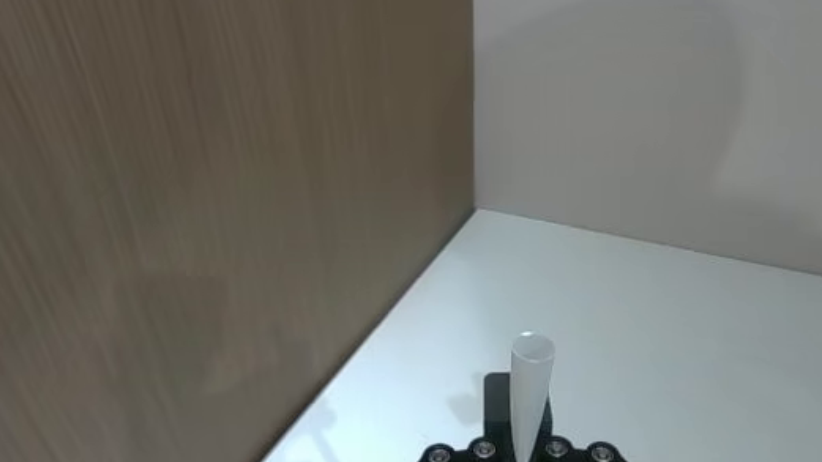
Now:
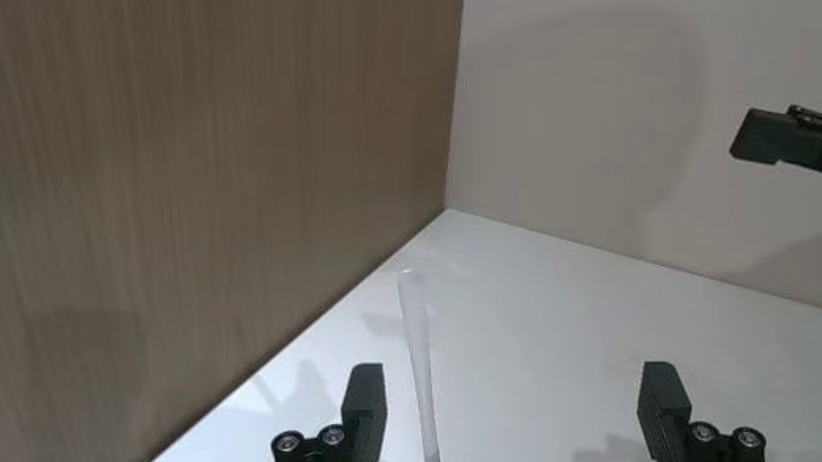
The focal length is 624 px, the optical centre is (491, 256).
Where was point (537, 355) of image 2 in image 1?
[579, 374]
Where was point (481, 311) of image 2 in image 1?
[521, 327]
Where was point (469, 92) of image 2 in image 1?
[492, 92]
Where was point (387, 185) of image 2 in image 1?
[415, 204]
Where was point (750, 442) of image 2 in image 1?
on the gripper
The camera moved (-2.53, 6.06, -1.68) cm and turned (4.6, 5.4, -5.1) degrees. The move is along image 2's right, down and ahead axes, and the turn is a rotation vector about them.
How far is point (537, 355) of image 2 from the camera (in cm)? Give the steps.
In image 1: (579, 374)
Lens distortion: small
Corrected for the turn = (579, 374) rotated by (-4.6, -5.4, 5.1) degrees = (508, 430)
Disparity in y = 430 − 355 = 75 px
Pixels from centre = 430 − 256 = 174 px
Depth = (focal length × move down − pixels from centre × move ahead) ÷ disparity = (624 × 6.06 − 174 × (-1.68)) ÷ 75 = (3781.44 − (-292.32)) ÷ 75 = 4073.76 ÷ 75 = 54.3 cm
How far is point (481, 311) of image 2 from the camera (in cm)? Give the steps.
In image 1: (521, 327)
Lens distortion: small
Corrected for the turn = (521, 327) rotated by (-4.6, -5.4, 5.1) degrees = (453, 378)
Disparity in y = 378 − 311 = 67 px
Pixels from centre = 378 − 256 = 122 px
Depth = (focal length × move down − pixels from centre × move ahead) ÷ disparity = (624 × 6.06 − 122 × (-1.68)) ÷ 67 = (3781.44 − (-204.96)) ÷ 67 = 3986.4 ÷ 67 = 59.5 cm
